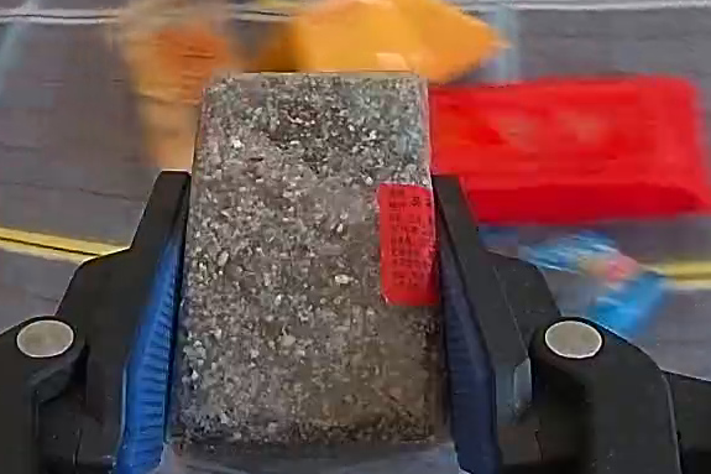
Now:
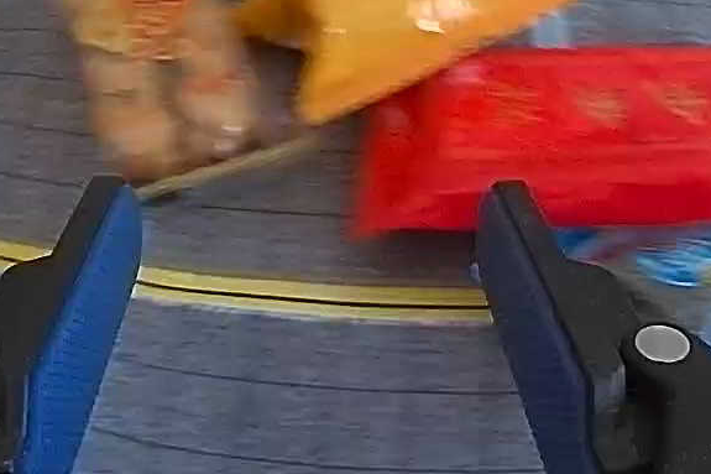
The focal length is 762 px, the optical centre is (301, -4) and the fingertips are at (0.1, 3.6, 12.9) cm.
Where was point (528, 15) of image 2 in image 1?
[467, 61]
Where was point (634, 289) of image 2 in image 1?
[547, 285]
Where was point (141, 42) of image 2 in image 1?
[183, 91]
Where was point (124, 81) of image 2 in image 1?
[170, 121]
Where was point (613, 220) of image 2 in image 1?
[518, 219]
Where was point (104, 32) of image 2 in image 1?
[155, 84]
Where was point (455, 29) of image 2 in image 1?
[406, 75]
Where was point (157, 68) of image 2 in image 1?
[194, 111]
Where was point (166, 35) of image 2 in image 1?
[201, 85]
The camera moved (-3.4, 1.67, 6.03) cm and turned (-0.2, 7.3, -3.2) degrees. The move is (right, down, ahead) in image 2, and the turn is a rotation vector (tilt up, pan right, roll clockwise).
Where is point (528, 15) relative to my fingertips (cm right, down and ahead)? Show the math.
Same point in image 1: (467, 61)
Lens distortion: small
With the camera's turn undone = (467, 61) rotated by (0.2, -7.3, 3.2) degrees = (364, 63)
Shift in x = 364 - 528 = -164 px
Pixels from centre = 364 - 301 = 63 px
Depth = (focal length * move right - pixels from centre * move ahead) / shift = (762 * (-3.4) - 63 * 6.03) / (-164) = (-2590.8 - 379.89) / (-164) = -2970.69 / (-164) = 18.1 cm
Right of the camera ~ 5.6 cm
Down from the camera ~ 0.5 cm
From the fingertips = (right, down, depth) - fingertips = (5.6, 0.5, 18.1) - (0.1, 3.6, 12.9) = (5.5, -3.1, 5.2) cm
Would closing now pinch that exact spot? no
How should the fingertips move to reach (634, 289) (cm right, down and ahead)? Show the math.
Same point in image 1: (547, 285)
Lens distortion: too large to triangulate
Estimated depth ~ 12.6 cm
Right of the camera ~ 6.3 cm
Down from the camera ~ 5.5 cm
From the fingertips = (right, down, depth) - fingertips = (6.3, 5.5, 12.6) - (0.1, 3.6, 12.9) = (6.2, 1.9, -0.3) cm
Would closing now pinch that exact spot? no
